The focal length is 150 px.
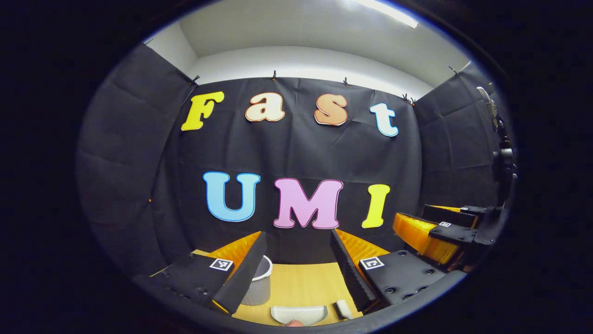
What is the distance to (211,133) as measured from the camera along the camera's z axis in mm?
395

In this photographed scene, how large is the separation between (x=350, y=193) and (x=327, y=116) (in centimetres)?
27.1

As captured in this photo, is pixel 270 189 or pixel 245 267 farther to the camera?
pixel 270 189

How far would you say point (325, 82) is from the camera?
0.424 meters

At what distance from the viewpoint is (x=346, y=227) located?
41.0 cm

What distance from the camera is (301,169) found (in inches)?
16.07

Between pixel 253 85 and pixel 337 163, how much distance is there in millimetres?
404

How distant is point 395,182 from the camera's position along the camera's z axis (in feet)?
1.383

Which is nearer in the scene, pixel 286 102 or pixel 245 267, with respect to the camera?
pixel 245 267

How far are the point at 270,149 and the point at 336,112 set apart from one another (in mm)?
240

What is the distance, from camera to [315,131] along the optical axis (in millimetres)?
410

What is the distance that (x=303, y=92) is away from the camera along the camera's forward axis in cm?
41.8

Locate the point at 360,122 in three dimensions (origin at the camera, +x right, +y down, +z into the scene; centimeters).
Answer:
(20.7, -17.0, 42.2)

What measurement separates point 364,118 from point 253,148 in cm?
37.0

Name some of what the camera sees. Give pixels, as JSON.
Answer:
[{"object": "desktop", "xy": [301, 282]}, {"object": "pale curved dustpan", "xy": [298, 314]}]

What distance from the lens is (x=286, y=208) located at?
40.4cm

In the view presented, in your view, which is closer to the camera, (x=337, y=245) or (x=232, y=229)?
(x=337, y=245)

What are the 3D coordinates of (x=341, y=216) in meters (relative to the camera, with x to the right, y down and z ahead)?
(0.136, 0.167, 0.410)
